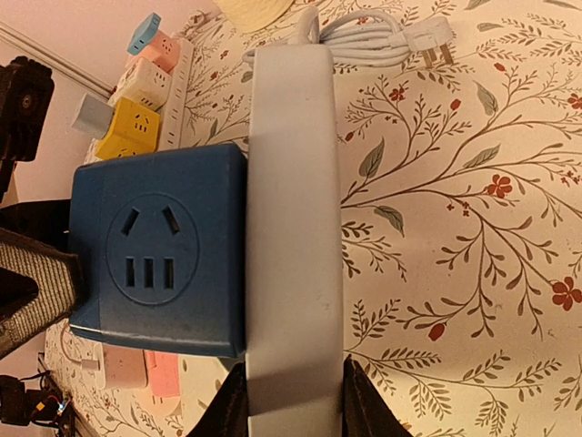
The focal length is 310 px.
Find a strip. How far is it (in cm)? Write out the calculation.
Position in the image: (296, 228)
Endpoints: (246, 222), (340, 222)
Size in pixels = 340 − 246 = 94 px
Actual size ≈ 2.5 cm
Depth = focal length × actual size / size in pixels = 310 × 2.5 / 94 = 8.2 cm
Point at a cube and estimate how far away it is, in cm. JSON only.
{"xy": [159, 250], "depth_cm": 7.8}
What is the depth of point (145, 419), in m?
0.26
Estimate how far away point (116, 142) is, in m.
0.30
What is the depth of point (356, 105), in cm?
23.6
